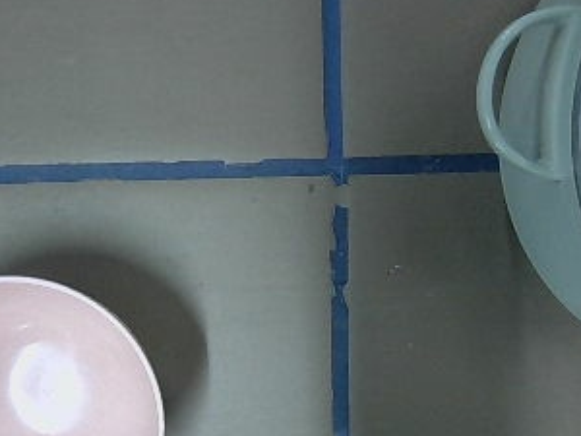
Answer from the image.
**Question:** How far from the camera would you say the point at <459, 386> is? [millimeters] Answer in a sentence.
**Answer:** From where the picture was taken, the point at <459, 386> is about 513 mm away.

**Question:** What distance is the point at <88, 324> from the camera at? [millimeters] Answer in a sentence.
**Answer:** Relative to the camera, the point at <88, 324> sits at a depth of 482 mm.

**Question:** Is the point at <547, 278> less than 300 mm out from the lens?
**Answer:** No

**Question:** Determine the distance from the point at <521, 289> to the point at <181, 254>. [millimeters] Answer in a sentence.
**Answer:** distance from the point at <521, 289> to the point at <181, 254> is roughly 194 mm

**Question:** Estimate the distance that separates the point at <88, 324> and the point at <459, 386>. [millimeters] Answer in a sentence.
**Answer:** The distance from the point at <88, 324> to the point at <459, 386> is 213 mm.

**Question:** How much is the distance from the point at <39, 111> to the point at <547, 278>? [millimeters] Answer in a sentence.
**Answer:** The vector from the point at <39, 111> to the point at <547, 278> has a length of 287 mm.

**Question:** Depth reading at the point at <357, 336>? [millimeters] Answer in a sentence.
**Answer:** The camera sees the point at <357, 336> at a depth of 511 mm.

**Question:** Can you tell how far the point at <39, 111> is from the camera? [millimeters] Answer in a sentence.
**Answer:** The image puts the point at <39, 111> at a depth of 502 mm.

